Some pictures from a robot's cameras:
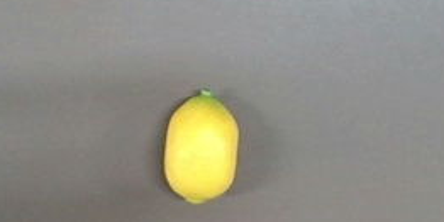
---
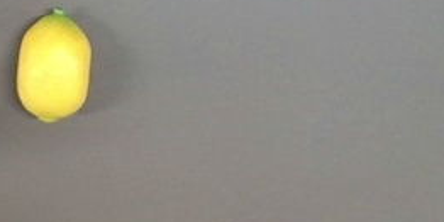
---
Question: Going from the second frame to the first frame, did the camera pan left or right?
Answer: left

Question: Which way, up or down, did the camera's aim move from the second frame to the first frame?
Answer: up

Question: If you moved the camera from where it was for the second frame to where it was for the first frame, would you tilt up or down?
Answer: up

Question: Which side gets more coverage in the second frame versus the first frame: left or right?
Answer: right

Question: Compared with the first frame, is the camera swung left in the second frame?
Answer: no

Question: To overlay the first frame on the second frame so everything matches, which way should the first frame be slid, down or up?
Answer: up

